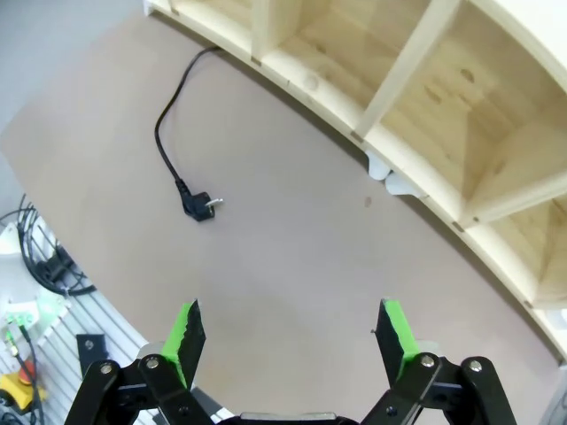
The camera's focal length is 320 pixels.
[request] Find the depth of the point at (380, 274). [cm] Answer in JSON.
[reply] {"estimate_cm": 43.9}
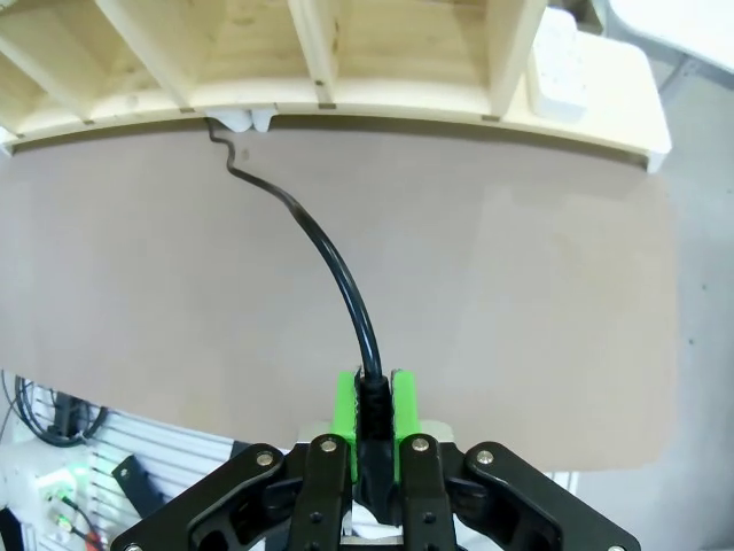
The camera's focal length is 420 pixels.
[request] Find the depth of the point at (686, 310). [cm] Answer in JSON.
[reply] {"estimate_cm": 127.6}
